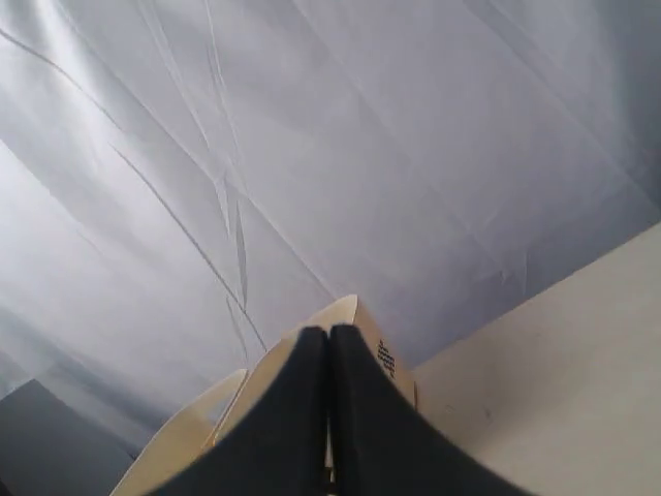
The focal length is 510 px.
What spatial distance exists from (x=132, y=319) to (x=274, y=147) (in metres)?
0.428

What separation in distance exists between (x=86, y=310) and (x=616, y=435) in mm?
867

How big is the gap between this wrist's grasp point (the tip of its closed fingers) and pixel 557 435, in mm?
402

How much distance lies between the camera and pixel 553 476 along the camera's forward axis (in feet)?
1.331

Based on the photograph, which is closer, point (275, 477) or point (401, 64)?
point (275, 477)

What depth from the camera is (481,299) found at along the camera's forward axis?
0.813m

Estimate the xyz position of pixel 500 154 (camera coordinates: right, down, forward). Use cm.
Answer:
(24.9, -10.4, 74.2)

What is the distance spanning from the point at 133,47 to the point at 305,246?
403mm

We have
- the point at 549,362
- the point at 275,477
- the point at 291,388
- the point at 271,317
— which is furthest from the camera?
the point at 271,317

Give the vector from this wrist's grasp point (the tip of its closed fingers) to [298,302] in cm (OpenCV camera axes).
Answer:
(-5.0, 9.8, 75.1)

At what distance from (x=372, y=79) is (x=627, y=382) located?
49.7 cm

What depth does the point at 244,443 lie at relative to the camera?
0.071m

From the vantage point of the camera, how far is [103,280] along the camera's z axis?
91.9 cm

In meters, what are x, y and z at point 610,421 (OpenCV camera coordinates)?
(0.228, 0.157, 0.415)

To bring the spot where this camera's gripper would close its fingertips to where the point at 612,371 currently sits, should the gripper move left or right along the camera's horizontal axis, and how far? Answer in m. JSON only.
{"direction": "right", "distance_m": 0.255}

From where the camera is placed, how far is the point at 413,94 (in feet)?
2.412

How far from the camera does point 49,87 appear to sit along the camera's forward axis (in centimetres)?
82.4

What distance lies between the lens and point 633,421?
1.313ft

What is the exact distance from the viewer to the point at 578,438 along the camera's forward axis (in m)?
0.421

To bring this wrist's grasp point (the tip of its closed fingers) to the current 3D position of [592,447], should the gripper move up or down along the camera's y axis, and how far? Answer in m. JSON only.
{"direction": "down", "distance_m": 0.142}

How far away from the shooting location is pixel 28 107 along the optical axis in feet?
2.758

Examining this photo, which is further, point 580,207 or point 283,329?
point 283,329

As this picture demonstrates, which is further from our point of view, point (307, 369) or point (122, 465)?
point (122, 465)

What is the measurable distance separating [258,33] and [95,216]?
1.380ft

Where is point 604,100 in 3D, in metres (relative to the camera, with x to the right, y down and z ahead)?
(0.375, -0.171, 0.699)

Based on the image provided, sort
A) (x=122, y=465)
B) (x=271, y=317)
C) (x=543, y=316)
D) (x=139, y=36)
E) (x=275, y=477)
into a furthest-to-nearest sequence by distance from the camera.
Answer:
1. (x=122, y=465)
2. (x=271, y=317)
3. (x=139, y=36)
4. (x=543, y=316)
5. (x=275, y=477)

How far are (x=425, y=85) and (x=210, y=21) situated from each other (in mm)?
326
